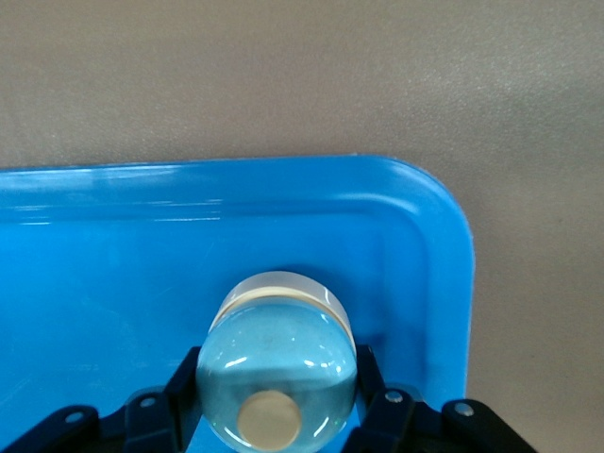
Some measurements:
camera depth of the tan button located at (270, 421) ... 11.0 centimeters
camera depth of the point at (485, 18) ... 13.0 centimeters
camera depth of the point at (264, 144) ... 14.6 centimeters
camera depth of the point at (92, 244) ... 15.9 centimeters
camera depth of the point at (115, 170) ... 12.1 centimeters
